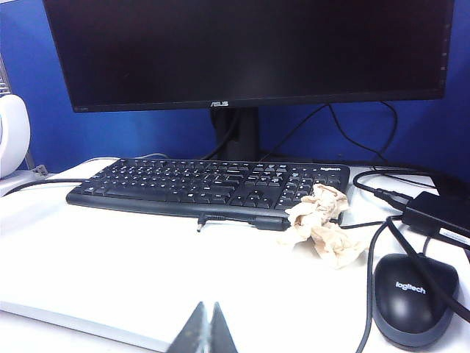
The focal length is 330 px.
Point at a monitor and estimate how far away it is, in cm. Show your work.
Pixel: (250, 52)
Opposite edges: (58, 56), (447, 56)
Size in pixels = 447 - 58 = 389 px
Real size ≈ 60.2 cm
Distance from the camera = focal length × real size / size in pixels = 330 × 60.2 / 389 = 51.1 cm
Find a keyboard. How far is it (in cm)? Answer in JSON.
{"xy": [208, 189], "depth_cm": 49.4}
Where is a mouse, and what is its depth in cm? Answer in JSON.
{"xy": [414, 297], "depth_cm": 24.1}
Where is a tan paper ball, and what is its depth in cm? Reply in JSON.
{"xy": [322, 224], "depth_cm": 36.9}
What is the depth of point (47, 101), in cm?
84.4
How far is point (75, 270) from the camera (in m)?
0.37
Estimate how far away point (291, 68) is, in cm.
46.3
